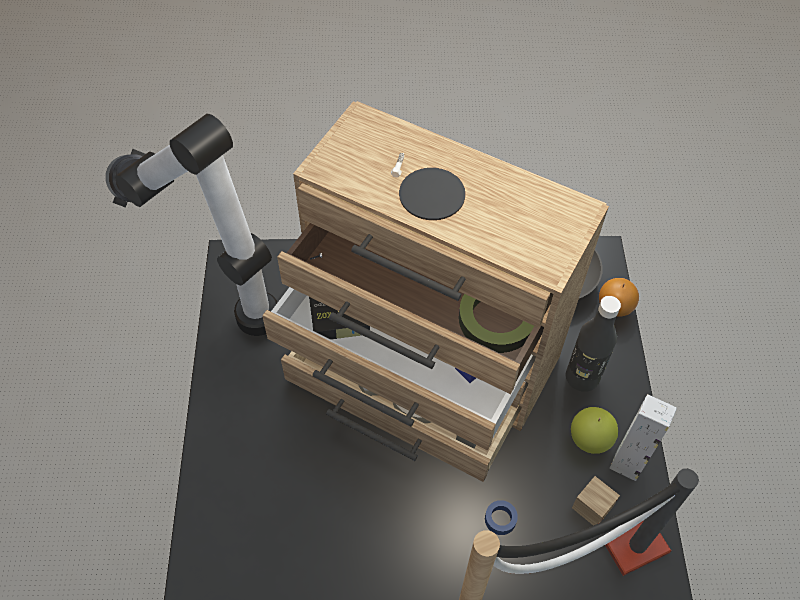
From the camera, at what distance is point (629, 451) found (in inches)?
53.45

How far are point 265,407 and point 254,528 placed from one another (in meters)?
0.210

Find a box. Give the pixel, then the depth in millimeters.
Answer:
[643, 437], 1305 millimeters

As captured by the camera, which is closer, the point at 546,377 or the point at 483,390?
the point at 483,390

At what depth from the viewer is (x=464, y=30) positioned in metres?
3.306

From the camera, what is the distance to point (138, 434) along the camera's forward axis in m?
2.389

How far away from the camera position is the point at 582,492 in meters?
1.361

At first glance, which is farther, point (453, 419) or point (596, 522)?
point (596, 522)

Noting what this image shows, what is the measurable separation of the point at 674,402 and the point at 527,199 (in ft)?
4.759

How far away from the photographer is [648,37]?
329.4 cm

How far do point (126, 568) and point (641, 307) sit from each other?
161.2 cm

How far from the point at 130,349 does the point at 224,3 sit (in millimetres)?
1543

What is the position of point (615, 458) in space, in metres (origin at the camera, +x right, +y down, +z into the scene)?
(0.344, 0.253, 1.397)

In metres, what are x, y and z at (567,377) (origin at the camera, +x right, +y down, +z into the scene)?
(0.290, 0.134, 1.515)

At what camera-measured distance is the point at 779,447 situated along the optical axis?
93.88 inches

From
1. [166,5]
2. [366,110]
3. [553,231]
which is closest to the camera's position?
[553,231]

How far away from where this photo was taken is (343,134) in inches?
49.91

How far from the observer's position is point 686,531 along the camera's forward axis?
2.254 meters

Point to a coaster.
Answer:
(432, 194)
